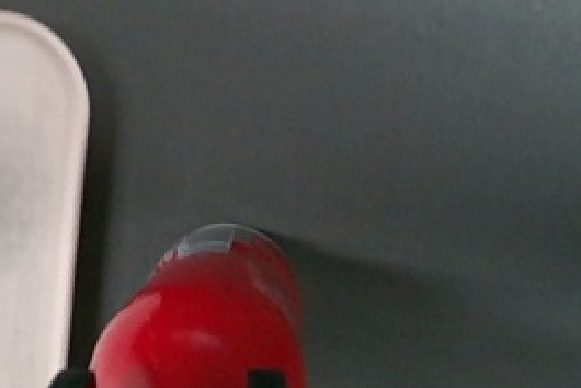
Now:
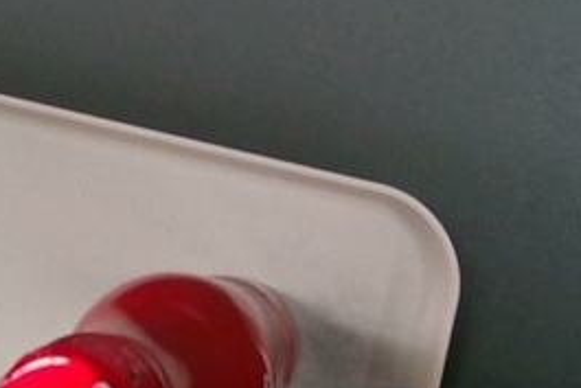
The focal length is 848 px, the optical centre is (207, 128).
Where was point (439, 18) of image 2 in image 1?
out of view
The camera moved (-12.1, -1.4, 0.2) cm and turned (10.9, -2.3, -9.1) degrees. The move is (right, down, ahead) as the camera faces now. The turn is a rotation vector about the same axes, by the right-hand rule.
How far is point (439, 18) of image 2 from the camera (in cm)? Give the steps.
Same point in image 1: out of view, so can't triangulate
Estimated depth ≈ 32.5 cm
